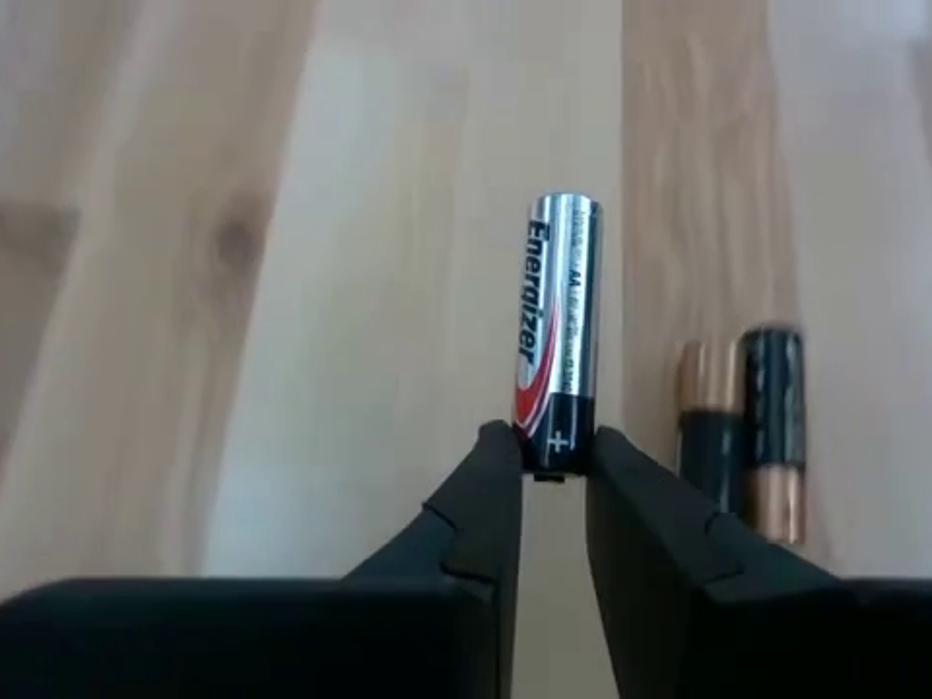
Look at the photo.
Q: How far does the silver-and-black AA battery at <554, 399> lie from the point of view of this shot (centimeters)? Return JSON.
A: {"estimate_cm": 10.0}
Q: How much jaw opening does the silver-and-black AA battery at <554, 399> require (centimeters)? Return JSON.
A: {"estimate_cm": 1.3}
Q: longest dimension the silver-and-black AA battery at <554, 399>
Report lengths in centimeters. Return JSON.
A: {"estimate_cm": 4.9}
